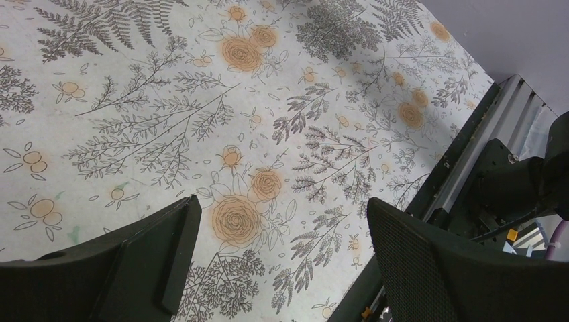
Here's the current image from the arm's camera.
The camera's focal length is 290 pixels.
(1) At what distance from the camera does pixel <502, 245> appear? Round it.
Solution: Roughly 33 cm
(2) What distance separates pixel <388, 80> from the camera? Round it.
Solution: Roughly 37 cm
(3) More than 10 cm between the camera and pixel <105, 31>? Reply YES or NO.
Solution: YES
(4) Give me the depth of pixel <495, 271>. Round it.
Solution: Roughly 6 cm
